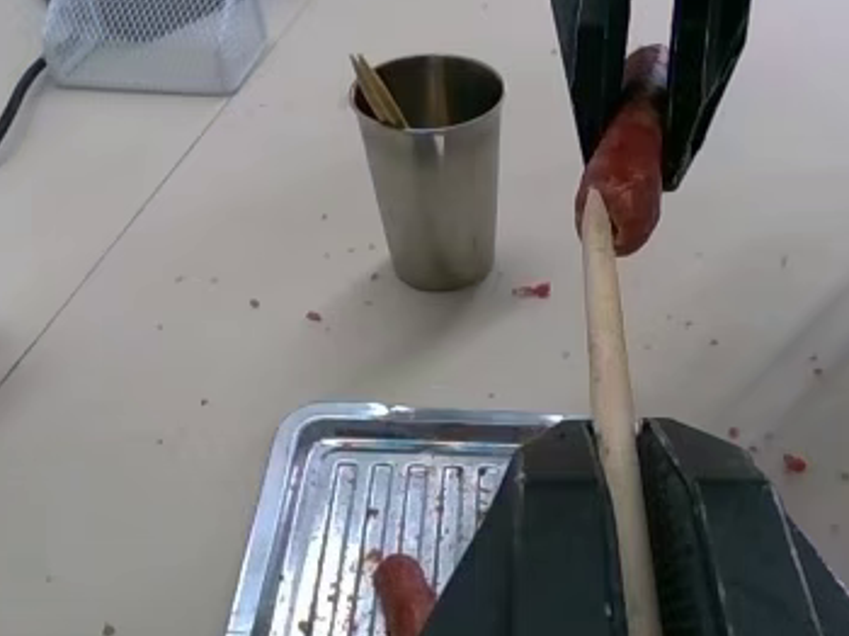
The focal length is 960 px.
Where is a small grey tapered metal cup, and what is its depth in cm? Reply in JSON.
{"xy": [435, 168], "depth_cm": 36.1}
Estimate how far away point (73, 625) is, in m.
0.290
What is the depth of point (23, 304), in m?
0.404
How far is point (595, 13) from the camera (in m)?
0.186
